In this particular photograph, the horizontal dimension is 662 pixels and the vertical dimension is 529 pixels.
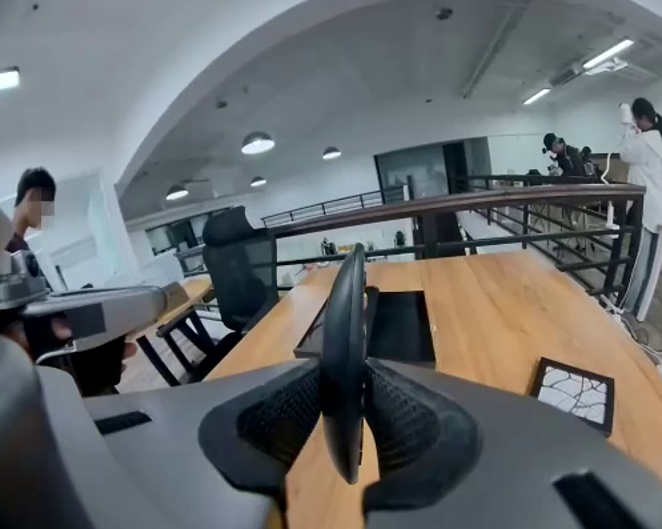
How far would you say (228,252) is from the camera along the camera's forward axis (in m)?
1.093

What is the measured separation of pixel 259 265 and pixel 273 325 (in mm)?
525

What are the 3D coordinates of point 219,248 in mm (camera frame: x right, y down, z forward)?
(-655, -90, 1097)

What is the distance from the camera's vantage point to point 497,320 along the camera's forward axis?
38.8 cm

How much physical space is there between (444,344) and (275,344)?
44.2 centimetres

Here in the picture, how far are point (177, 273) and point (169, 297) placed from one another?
1.590ft

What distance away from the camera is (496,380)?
10.47 inches

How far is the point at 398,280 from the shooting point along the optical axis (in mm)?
706

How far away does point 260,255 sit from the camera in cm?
106.7

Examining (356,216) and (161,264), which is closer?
(356,216)

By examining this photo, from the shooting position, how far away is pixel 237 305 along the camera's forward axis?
1169mm

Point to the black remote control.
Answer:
(342, 356)

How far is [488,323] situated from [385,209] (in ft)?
2.137

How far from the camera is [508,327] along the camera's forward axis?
0.357 metres

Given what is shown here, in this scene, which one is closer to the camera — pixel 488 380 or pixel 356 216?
pixel 488 380

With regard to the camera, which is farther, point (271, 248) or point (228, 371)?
point (271, 248)

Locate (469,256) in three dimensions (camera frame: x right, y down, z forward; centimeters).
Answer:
(56.6, -3.0, 72.0)

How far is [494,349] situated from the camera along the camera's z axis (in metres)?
0.324
